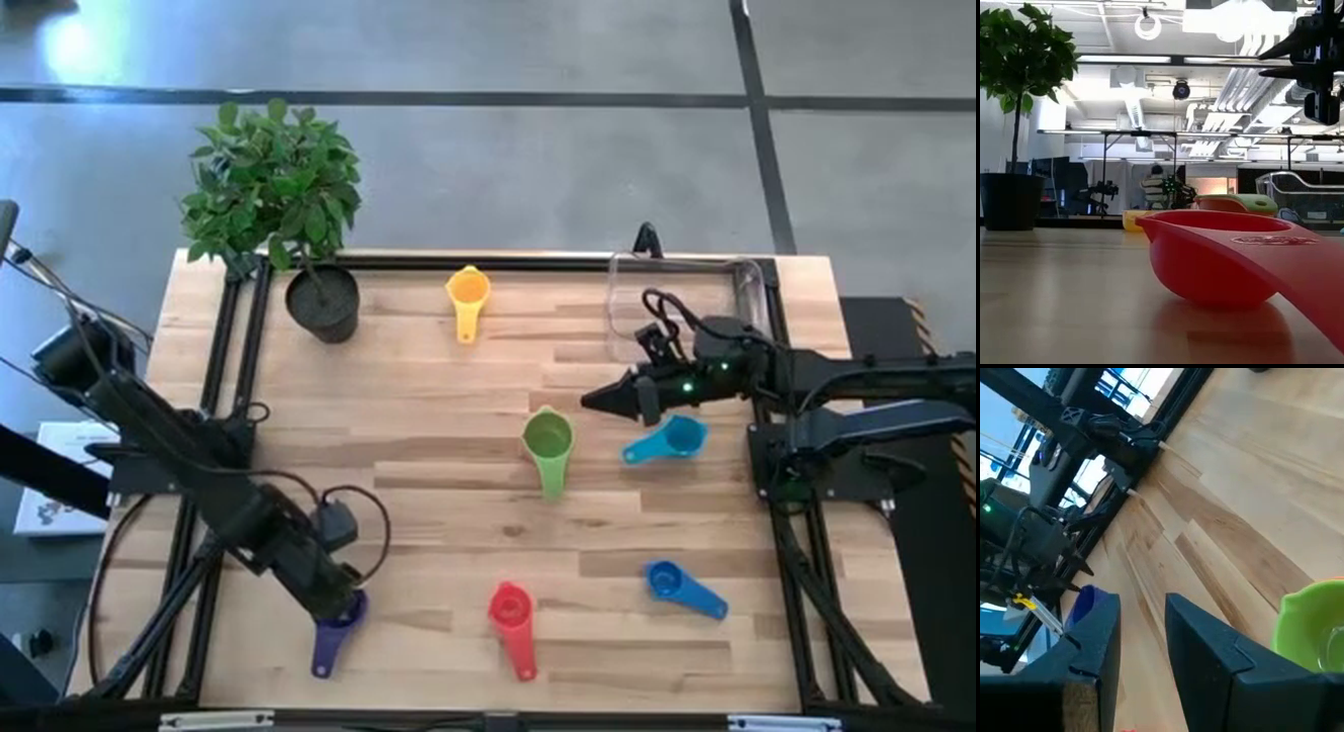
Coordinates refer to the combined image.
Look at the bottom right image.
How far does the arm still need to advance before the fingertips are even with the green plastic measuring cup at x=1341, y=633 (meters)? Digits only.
0.112

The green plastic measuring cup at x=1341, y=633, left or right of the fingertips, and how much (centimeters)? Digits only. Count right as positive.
16.0

